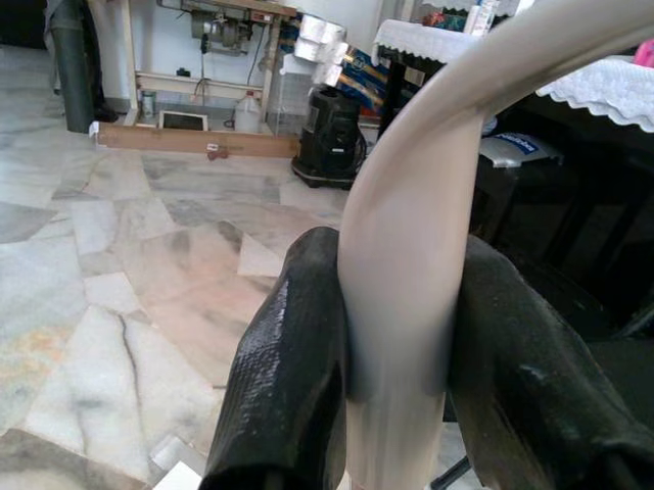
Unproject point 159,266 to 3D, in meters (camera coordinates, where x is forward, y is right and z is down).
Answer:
(1.177, -0.490, 0.088)

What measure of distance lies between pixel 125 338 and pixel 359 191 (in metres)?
1.019

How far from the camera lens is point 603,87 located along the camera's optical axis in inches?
37.90

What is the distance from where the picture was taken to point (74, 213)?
1331mm

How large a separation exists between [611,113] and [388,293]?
1121 mm

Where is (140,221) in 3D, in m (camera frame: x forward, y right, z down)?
(1.366, -0.634, -0.052)

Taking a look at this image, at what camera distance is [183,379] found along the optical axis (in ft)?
2.860

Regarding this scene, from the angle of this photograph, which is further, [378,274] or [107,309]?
[107,309]

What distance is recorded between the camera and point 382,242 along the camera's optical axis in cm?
6.4

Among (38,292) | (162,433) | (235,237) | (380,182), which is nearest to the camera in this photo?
(380,182)

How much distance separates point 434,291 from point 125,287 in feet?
3.810

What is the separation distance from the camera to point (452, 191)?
62 millimetres

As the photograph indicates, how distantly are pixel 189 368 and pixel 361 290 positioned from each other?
36.69 inches

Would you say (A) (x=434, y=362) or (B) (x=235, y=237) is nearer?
(A) (x=434, y=362)

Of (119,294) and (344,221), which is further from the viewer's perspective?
(119,294)

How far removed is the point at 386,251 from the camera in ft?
0.212

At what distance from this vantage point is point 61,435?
0.735 meters

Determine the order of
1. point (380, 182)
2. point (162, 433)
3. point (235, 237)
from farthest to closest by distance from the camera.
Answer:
point (235, 237), point (162, 433), point (380, 182)

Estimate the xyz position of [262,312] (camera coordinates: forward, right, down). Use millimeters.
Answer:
(66, -11, 12)

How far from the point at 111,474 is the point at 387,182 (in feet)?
2.779

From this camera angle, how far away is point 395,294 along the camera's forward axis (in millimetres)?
67

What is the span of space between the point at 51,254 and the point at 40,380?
1.479 ft

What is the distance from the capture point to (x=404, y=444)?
0.083 m
